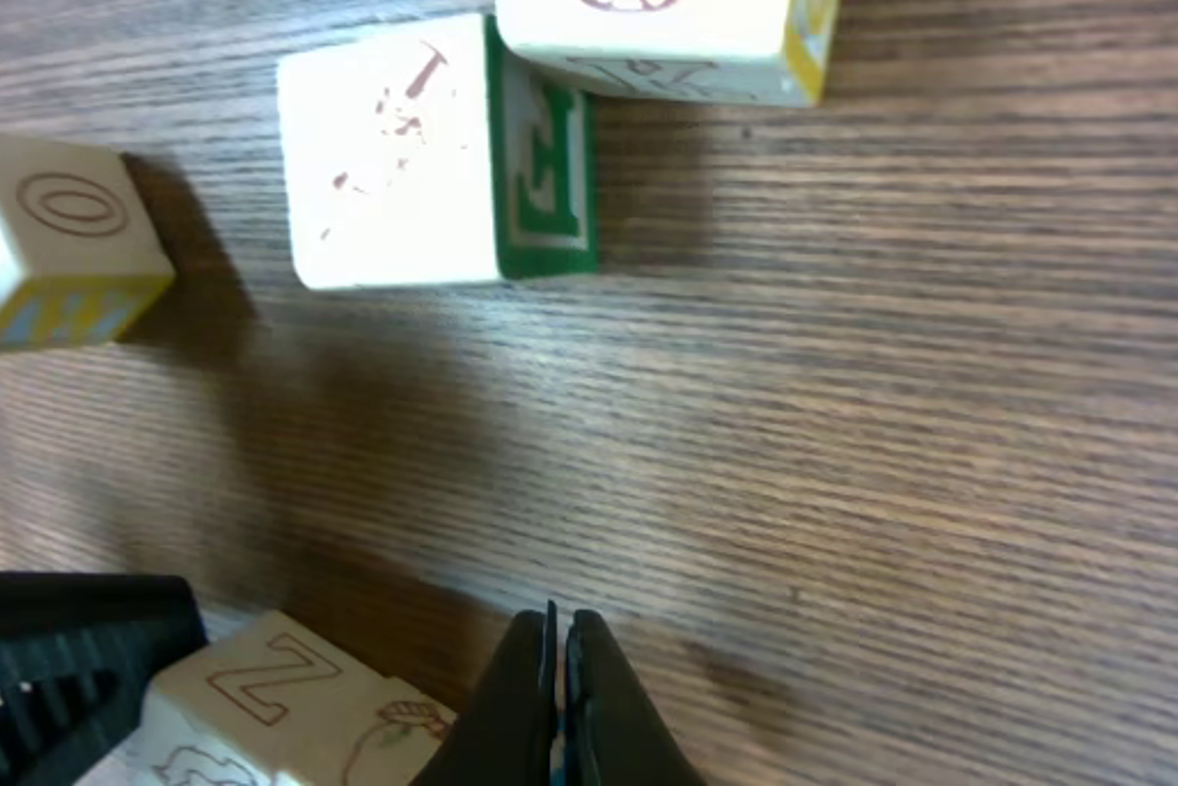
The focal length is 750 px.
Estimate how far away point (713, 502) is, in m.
0.11
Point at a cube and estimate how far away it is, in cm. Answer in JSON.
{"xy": [436, 140], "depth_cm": 8.4}
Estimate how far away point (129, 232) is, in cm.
14.4
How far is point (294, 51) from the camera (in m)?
0.13
